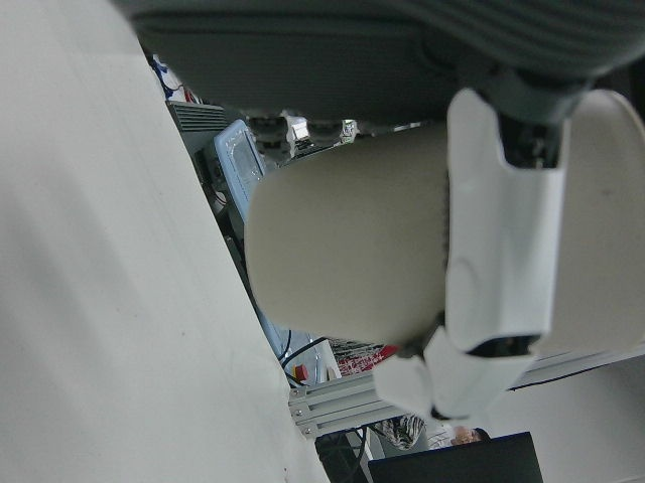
Could you estimate how far point (x=72, y=441) is from the camera?
10.1 in
what is distance of point (x=58, y=463) to the camera
9.6 in
Can you see whether point (x=260, y=351) or point (x=380, y=209) is farther from the camera?
point (x=260, y=351)
Estimate how far from the lens point (x=383, y=301) is.
4.2 in
closer to camera: point (x=272, y=54) or point (x=403, y=307)?
point (x=272, y=54)
